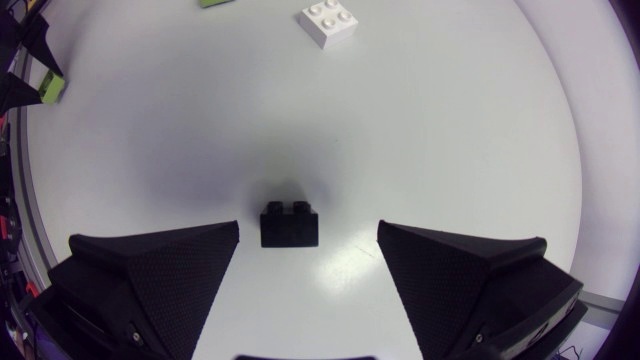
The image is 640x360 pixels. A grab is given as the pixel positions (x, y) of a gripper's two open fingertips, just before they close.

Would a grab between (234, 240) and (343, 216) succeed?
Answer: Yes

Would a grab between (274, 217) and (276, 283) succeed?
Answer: No

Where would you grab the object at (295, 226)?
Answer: [[287, 183], [288, 254]]

